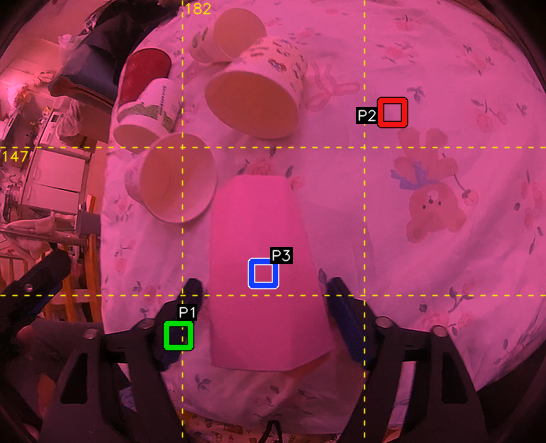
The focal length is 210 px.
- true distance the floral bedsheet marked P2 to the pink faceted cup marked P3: 6 inches
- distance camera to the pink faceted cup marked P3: 3 inches
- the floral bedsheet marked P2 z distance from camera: 5 inches
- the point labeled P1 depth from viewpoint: 3 inches
